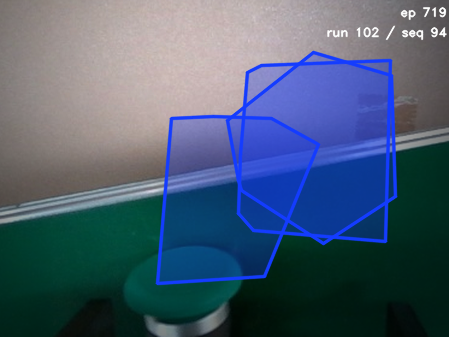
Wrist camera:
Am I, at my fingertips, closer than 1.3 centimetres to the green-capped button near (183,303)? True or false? false
